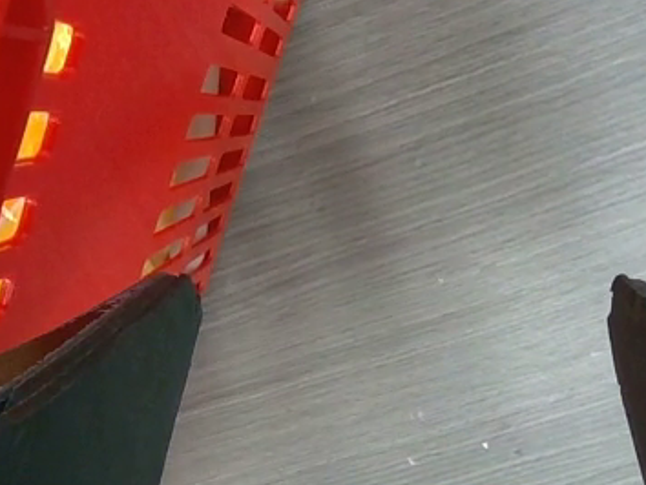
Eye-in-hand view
What's the distance to the spot at pixel column 511, row 427 from the camera position? Measure in cm. Digits only. 32
Could you tell me how far apart the spot at pixel column 323, row 376 and the spot at pixel column 511, row 427 really are? Measure in cm. Digits only. 9
nearer the camera? the spot at pixel column 601, row 186 or the spot at pixel column 13, row 152 spot at pixel column 13, row 152
For this image, determine the depth of the spot at pixel column 302, row 469. Measure in cm. Digits only. 34
How far back from the lens is the spot at pixel column 531, row 216? Measure in cm. Digits only. 30
Tell me if the spot at pixel column 597, row 299 is beyond 16 centimetres from the camera. True or false? true
